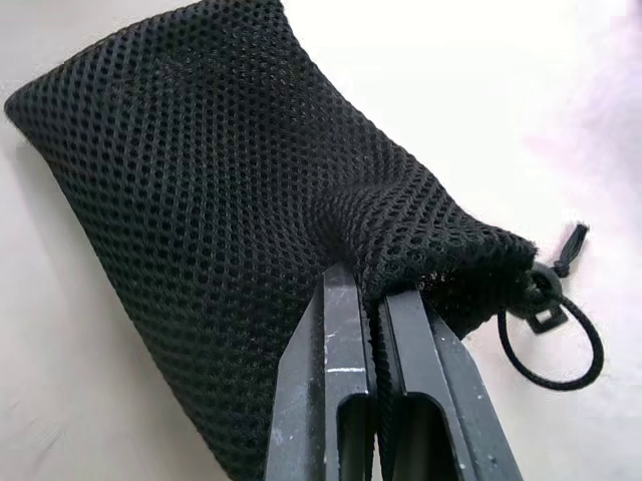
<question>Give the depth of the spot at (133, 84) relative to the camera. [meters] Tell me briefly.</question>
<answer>The camera sees the spot at (133, 84) at a depth of 0.111 m.</answer>
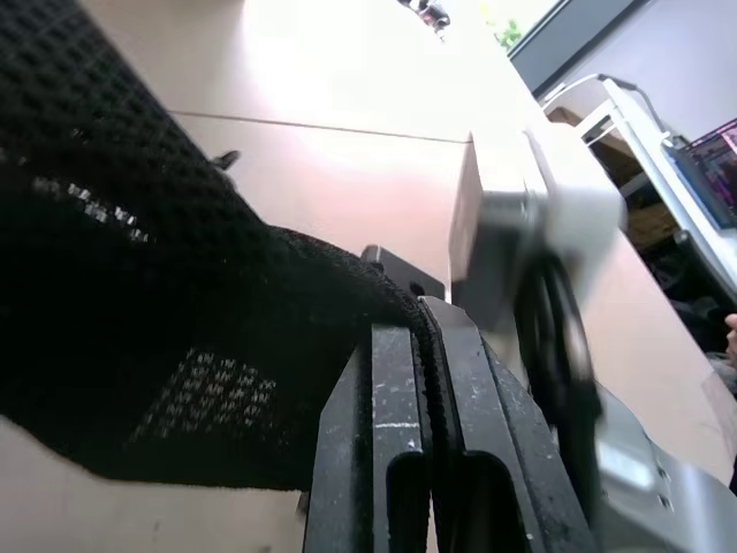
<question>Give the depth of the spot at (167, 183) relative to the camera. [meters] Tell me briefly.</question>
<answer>The camera sees the spot at (167, 183) at a depth of 0.070 m.</answer>
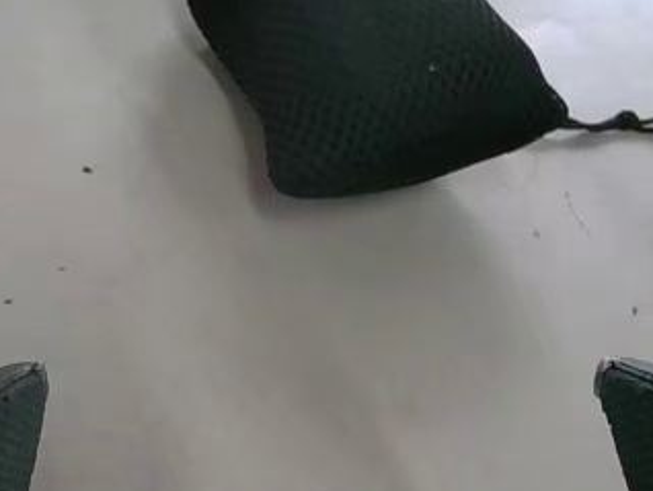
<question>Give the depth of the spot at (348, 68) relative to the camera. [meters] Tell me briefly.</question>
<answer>The camera sees the spot at (348, 68) at a depth of 0.207 m.</answer>
